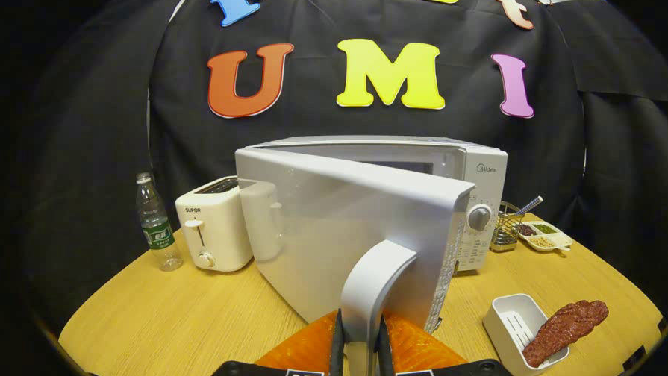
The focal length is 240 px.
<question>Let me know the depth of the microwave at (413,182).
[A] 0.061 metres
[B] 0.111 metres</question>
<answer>[B] 0.111 metres</answer>
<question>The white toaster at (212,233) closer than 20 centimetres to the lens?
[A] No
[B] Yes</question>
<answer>[A] No</answer>
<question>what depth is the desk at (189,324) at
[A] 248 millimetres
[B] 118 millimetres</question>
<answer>[A] 248 millimetres</answer>
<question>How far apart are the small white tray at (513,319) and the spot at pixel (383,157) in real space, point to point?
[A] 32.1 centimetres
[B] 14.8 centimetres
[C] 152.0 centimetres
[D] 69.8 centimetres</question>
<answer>[A] 32.1 centimetres</answer>
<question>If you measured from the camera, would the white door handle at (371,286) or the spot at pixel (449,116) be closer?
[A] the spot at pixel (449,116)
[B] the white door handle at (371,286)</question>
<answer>[B] the white door handle at (371,286)</answer>
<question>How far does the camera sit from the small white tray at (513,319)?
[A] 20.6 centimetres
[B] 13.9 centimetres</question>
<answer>[A] 20.6 centimetres</answer>
